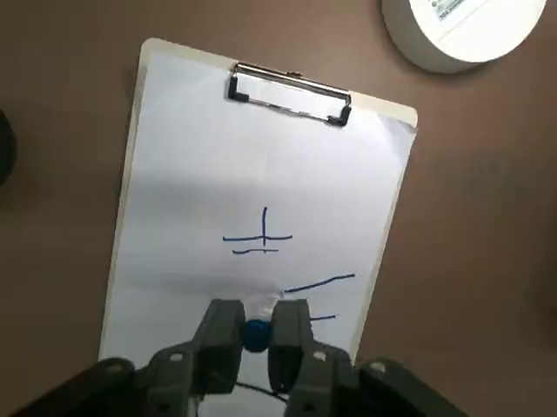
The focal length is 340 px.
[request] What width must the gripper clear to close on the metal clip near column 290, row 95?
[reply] Around 3.0 centimeters, I'd say.
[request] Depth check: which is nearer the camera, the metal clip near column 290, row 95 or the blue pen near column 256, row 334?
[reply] The blue pen is closer.
